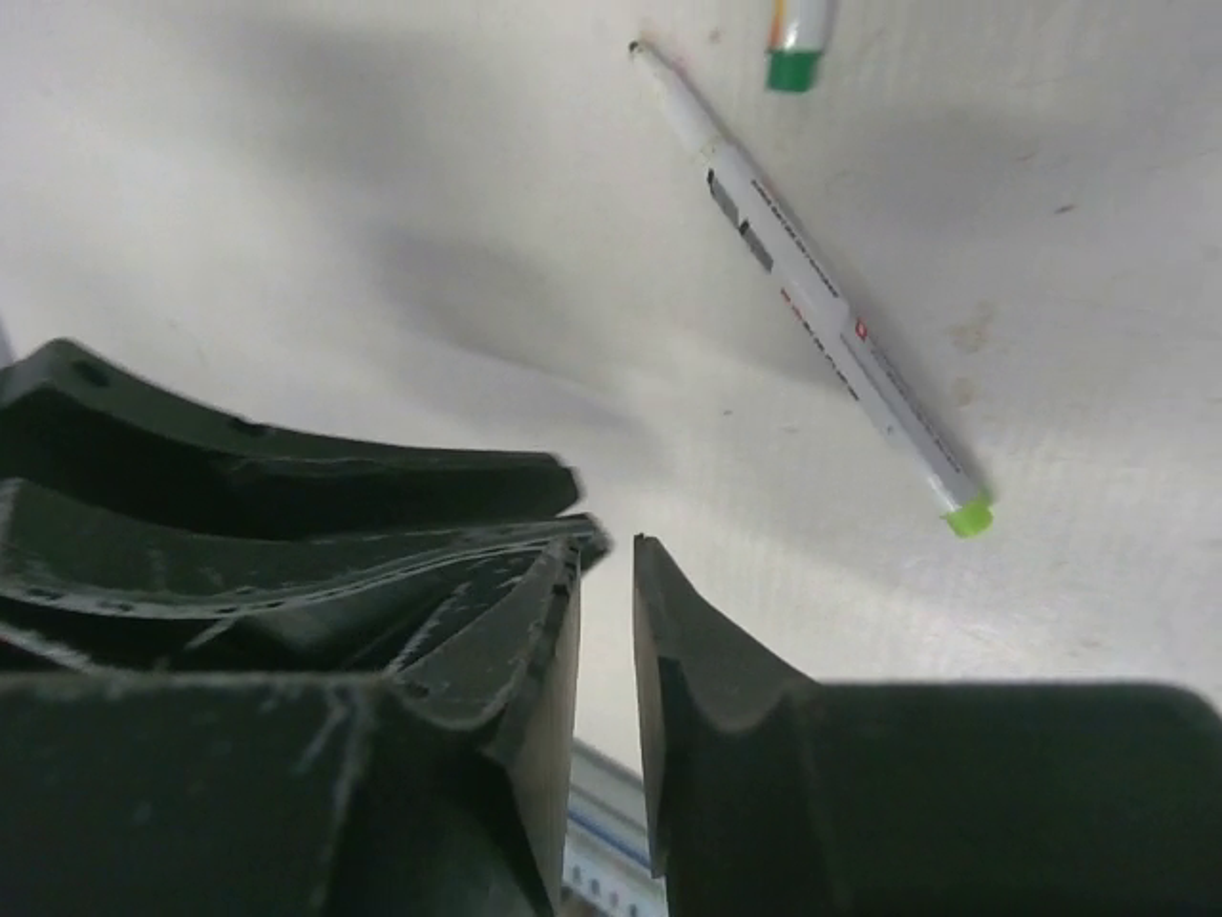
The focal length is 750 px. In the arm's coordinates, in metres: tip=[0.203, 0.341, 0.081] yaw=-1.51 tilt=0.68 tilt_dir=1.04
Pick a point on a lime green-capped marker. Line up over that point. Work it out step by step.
Lime green-capped marker: pixel (799, 37)
Going straight down, the gripper lands at: (742, 431)
Error right in the image ≈ 0.009 m
Error up in the image ≈ 0.091 m
Image right, in the arm's axes = (cos(yaw), sin(yaw)) = (cos(-1.51), sin(-1.51)) = (0.061, -0.998)
Image up, in the arm's axes = (-sin(yaw), cos(yaw)) = (0.998, 0.061)
Move = error right · image right + error up · image up = 0.009 · (0.061, -0.998) + 0.091 · (0.998, 0.061) = (0.091, -0.003) m
Goal = tip + move = (0.203, 0.341) + (0.091, -0.003) = (0.294, 0.338) m
Length of the move = √(0.091² + (-0.003)²) = 0.091 m
Lined up already (within 0.02 m)? 0.091 ≥ 0.02, so no
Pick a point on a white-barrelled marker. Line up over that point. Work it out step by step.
White-barrelled marker: pixel (745, 199)
Going straight down, the gripper lands at: (742, 431)
Error right in the image ≈ -0.004 m
Error up in the image ≈ 0.058 m
Image right, in the arm's axes = (cos(yaw), sin(yaw)) = (cos(-1.51), sin(-1.51)) = (0.061, -0.998)
Image up, in the arm's axes = (-sin(yaw), cos(yaw)) = (0.998, 0.061)
Move = error right · image right + error up · image up = -0.004 · (0.061, -0.998) + 0.058 · (0.998, 0.061) = (0.058, 0.008) m
Goal = tip + move = (0.203, 0.341) + (0.058, 0.008) = (0.261, 0.349) m
Length of the move = √(0.058² + 0.008²) = 0.059 m
Lined up already (within 0.02 m)? 0.059 ≥ 0.02, so no
